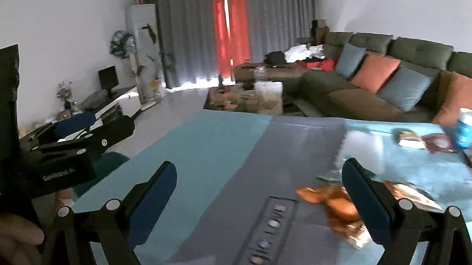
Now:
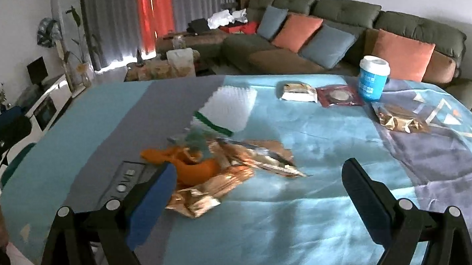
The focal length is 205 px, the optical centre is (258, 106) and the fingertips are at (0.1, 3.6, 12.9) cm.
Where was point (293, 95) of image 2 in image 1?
[408, 143]
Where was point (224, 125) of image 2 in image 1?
[367, 167]
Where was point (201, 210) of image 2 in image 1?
[365, 242]
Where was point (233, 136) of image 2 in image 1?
[376, 178]
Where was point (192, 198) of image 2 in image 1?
[356, 232]
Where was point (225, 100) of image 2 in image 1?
[358, 144]
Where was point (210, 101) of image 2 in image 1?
[346, 144]
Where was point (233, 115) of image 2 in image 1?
[368, 158]
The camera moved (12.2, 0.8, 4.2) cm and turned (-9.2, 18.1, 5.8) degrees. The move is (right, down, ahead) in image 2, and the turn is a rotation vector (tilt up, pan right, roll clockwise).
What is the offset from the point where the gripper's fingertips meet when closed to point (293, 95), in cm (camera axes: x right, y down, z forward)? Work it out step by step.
Match in image 1: (408, 143)
Lens distortion: too large to triangulate
Depth by eye ~ 35.5 cm
Right of the camera = (x - centre x) * depth / focal length = (293 - 258) * 35.5 / 205 = 6.1 cm
Down from the camera = (y - centre y) * depth / focal length = (95 - 106) * 35.5 / 205 = -1.9 cm
From the fingertips = (right, down, depth) - fingertips = (6.1, -1.9, 35.5) - (0.1, 3.6, 12.9) = (6.0, -5.5, 22.6) cm
Would the fingertips close on that exact spot? no
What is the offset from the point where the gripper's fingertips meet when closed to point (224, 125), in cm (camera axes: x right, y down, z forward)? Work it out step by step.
Match in image 1: (367, 167)
Lens distortion: too large to triangulate
Depth by eye ~ 26.9 cm
Right of the camera = (x - centre x) * depth / focal length = (224 - 258) * 26.9 / 205 = -4.5 cm
Down from the camera = (y - centre y) * depth / focal length = (125 - 106) * 26.9 / 205 = 2.5 cm
From the fingertips = (right, down, depth) - fingertips = (-4.5, 2.5, 26.9) - (0.1, 3.6, 12.9) = (-4.6, -1.1, 14.0) cm
Would the fingertips close on that exact spot? no
